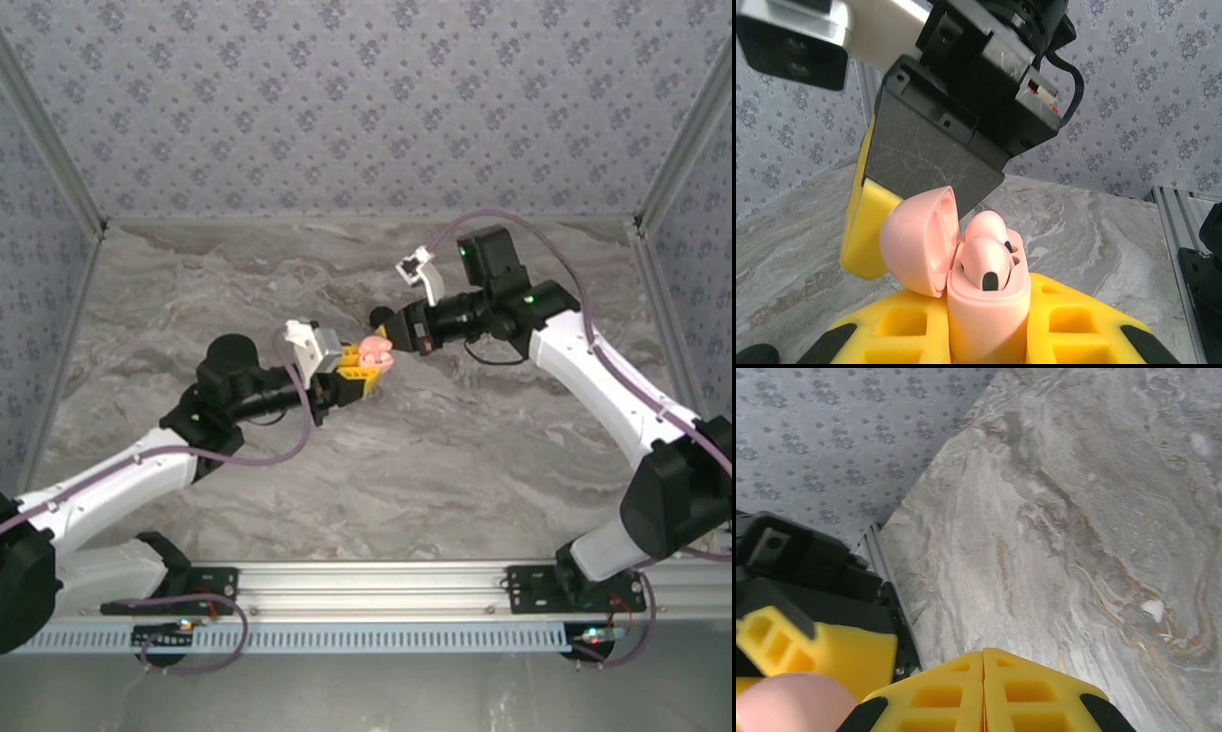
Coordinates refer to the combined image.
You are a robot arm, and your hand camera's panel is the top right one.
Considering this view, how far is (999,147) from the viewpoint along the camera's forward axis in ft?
0.456

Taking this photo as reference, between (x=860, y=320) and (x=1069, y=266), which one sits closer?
(x=860, y=320)

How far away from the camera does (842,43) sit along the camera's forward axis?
121mm

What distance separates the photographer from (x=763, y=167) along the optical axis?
57.4 cm

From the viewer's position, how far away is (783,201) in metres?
0.577

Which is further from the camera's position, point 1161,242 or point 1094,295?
point 1161,242

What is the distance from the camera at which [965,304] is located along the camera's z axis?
0.208 ft

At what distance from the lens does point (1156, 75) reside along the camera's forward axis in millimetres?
568

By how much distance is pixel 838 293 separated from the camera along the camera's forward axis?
40.0 centimetres

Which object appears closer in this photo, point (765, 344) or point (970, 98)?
point (970, 98)

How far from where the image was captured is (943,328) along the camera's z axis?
0.201 ft

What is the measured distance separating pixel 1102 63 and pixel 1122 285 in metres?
0.421

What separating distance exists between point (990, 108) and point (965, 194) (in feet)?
0.124

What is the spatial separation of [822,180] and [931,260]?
670 mm

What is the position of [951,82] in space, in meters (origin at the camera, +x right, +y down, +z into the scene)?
(-0.014, -0.045, 0.135)

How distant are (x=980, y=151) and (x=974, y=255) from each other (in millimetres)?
70

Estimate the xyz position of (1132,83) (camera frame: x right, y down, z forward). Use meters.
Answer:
(0.298, -0.198, 0.588)

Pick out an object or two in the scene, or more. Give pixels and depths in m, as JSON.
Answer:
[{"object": "pale pink charging case", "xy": [988, 322], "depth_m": 0.063}]
